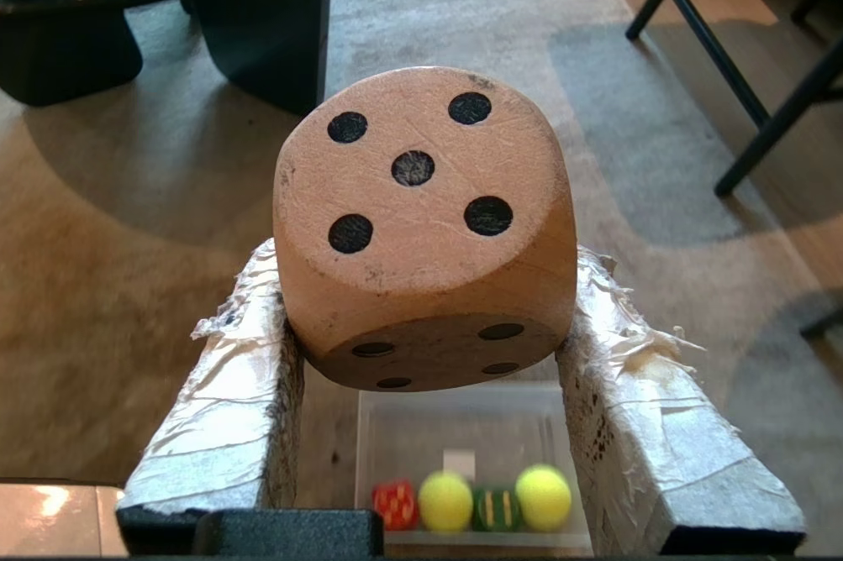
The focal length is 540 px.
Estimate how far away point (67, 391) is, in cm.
75.3
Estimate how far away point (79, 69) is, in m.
0.957
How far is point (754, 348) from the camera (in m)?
0.784
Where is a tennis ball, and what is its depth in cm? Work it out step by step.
Pixel: (541, 486)
Edges: (520, 504), (569, 490)
Size in the image = √((569 - 520)² + (504 - 490)²) = 51 px
Actual size ≈ 5.9 cm
Distance = focal length × actual size / size in the image = 540 × 5.9 / 51 = 62.5 cm
